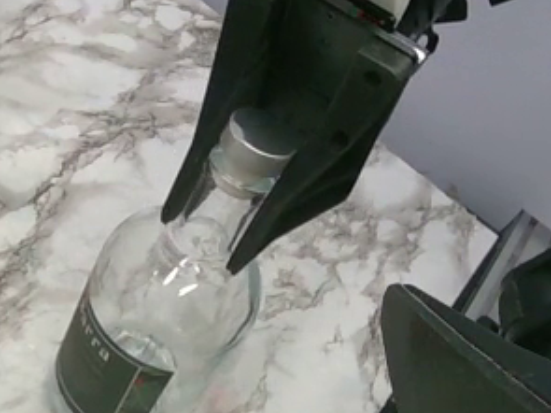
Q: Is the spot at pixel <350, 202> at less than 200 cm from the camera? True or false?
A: true
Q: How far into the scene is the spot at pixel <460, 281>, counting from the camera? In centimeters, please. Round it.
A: approx. 74 cm
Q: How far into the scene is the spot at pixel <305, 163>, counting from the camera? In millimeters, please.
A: approx. 329 mm
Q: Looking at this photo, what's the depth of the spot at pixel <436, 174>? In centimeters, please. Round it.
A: approx. 89 cm
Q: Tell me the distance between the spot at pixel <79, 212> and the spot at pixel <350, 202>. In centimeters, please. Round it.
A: approx. 29 cm
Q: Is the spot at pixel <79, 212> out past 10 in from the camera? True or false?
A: true
